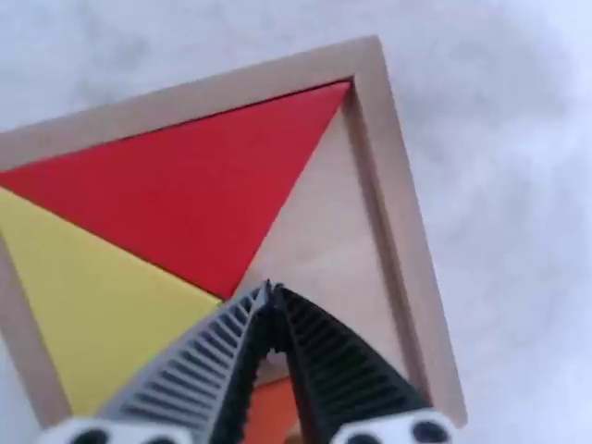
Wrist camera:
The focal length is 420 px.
The depth of the spot at x=273, y=232 is 11.8 cm.
The camera's distance to the spot at x=370, y=129 comes out to 11.2 cm.
Straight-line distance, the spot at x=175, y=266 to the spot at x=397, y=342: 6.8 cm.
